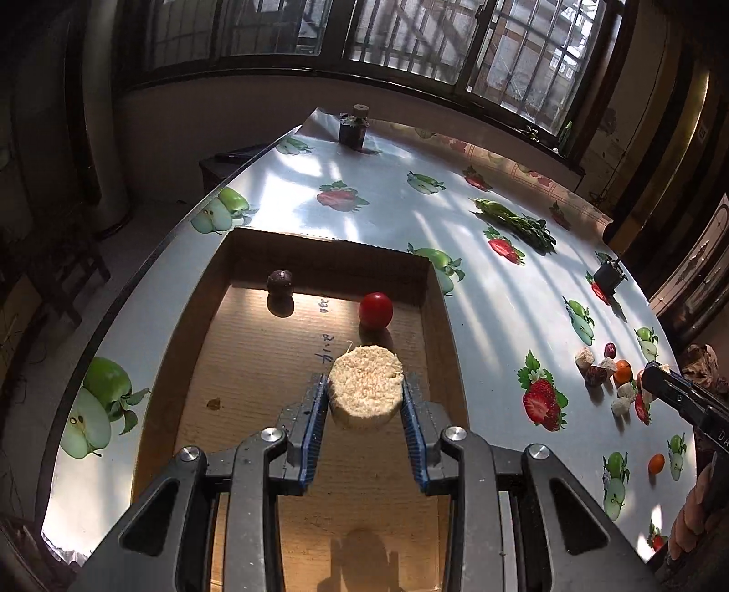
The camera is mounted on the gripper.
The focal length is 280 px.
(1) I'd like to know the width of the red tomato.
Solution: Approximately 2.8 cm.
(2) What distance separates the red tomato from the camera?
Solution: Approximately 22.9 cm.
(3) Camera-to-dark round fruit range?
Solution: Approximately 23.3 cm.
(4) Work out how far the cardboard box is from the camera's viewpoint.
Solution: Approximately 24.5 cm.
